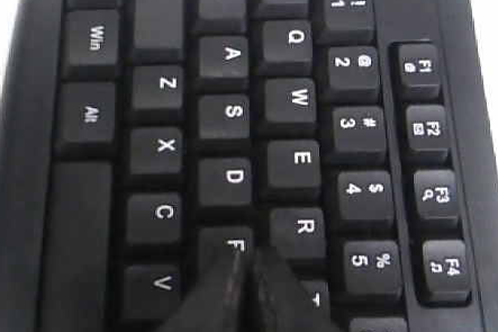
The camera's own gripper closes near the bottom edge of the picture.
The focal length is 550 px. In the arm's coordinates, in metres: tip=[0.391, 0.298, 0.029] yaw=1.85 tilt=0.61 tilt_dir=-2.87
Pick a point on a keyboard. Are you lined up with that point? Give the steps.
Keyboard: pixel (238, 88)
Spot straight below the gripper: (243, 315)
Gap right in the picture: about -0.002 m
Gap up in the picture: about 0.064 m
Picture right, in the arm's axes = (cos(yaw), sin(yaw)) = (cos(1.85), sin(1.85)) = (-0.276, 0.961)
Picture up, in the arm's axes = (-sin(yaw), cos(yaw)) = (-0.961, -0.276)
Move = gap right * picture right + gap up * picture up = -0.002 * (-0.276, 0.961) + 0.064 * (-0.961, -0.276) = (-0.061, -0.020) m
Target = tip + move = (0.391, 0.298) + (-0.061, -0.020) = (0.330, 0.278) m
Distance to move = sqrt((-0.061)^2 + (-0.020)^2) = 0.064 m
Lined up (within 0.02 m)? 0.064 >= 0.02, so no
